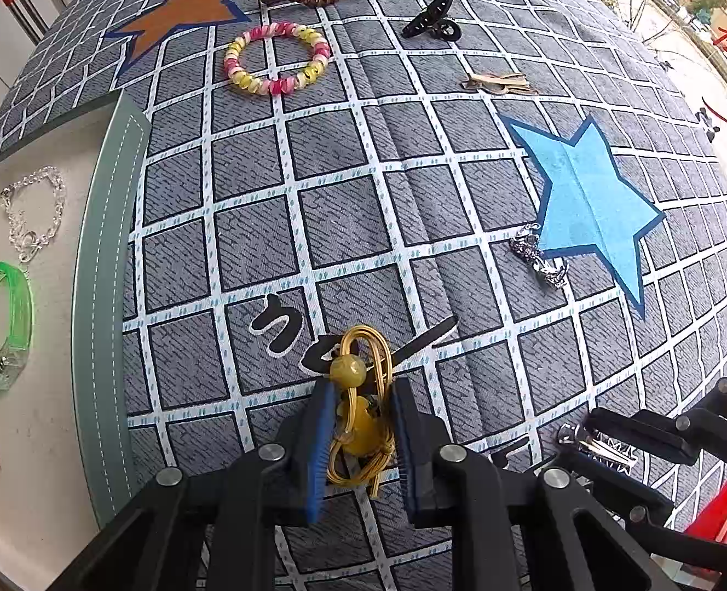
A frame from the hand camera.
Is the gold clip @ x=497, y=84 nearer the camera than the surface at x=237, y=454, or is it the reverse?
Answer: the surface at x=237, y=454
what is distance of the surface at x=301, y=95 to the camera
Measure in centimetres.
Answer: 15.5 cm
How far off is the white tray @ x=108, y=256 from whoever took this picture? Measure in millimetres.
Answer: 116 mm
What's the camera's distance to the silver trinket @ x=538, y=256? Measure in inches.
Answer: 5.7 in
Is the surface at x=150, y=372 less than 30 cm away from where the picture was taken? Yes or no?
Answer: yes
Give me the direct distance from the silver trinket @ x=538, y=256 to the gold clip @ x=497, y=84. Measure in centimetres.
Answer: 11.5 cm
